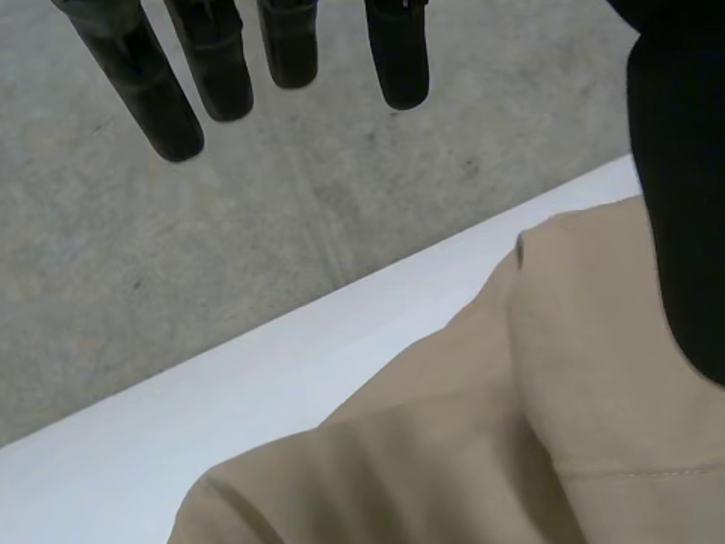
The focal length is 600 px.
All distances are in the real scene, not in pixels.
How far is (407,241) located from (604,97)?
354 millimetres

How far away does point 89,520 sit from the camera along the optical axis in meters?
0.442

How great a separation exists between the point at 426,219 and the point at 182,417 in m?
0.381

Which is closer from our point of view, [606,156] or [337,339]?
[337,339]

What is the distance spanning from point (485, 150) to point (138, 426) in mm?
520

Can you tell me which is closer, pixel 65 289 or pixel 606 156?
pixel 65 289

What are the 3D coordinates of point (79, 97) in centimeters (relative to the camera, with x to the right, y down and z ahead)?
(-28.2, -17.4, 61.6)

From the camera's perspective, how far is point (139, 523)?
415 millimetres

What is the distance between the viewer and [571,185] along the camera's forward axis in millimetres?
785

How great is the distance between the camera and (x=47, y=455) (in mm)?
569

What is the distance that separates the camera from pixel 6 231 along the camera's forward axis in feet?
2.021

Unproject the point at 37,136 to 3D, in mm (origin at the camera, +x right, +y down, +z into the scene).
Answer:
(-321, -134, 611)

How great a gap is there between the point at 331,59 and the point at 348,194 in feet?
0.505

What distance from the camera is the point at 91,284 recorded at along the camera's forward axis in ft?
2.134

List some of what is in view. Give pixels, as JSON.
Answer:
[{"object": "stitched hem", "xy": [706, 481]}]

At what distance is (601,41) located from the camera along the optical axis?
79.4 centimetres

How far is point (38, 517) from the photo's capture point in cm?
47.1
